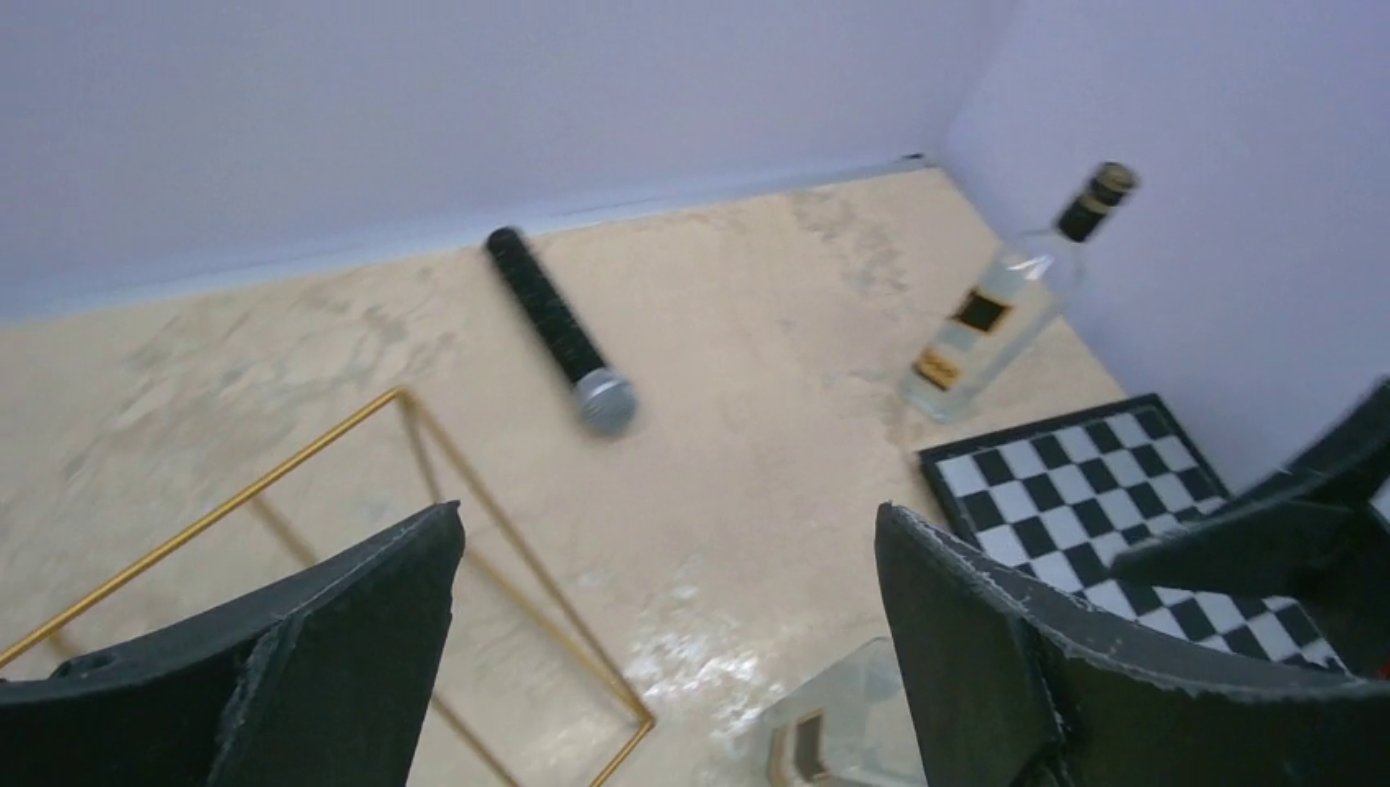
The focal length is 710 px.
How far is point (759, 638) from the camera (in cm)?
54.2
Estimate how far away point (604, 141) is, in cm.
70.5
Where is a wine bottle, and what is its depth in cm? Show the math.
Location: (1010, 304)
Edge pixels: (988, 262), (1058, 314)
Apparent size = √((1058 - 988)² + (314 - 262)²) = 87 px
True size ≈ 7.0 cm
Depth = focal length × true size / apparent size = 710 × 7.0 / 87 = 57.1 cm
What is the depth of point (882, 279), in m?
0.787
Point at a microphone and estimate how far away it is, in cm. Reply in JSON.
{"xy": [605, 397], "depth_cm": 57.4}
